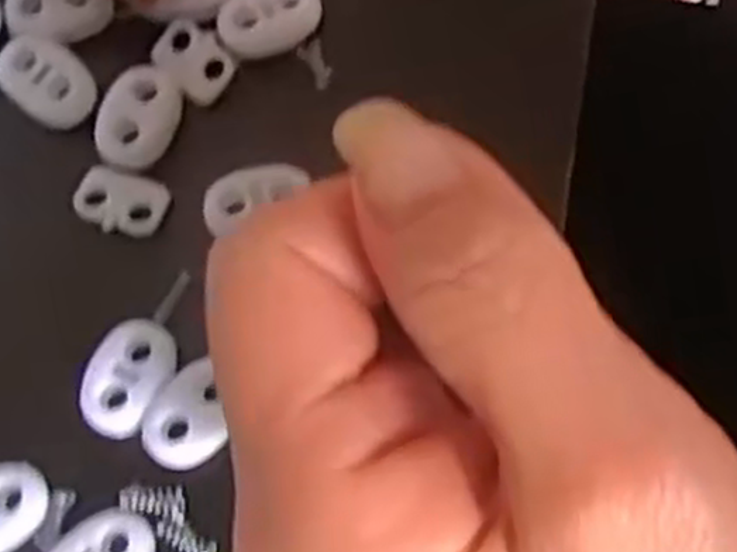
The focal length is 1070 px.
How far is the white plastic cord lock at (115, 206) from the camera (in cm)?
22.2
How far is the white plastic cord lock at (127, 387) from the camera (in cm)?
20.9
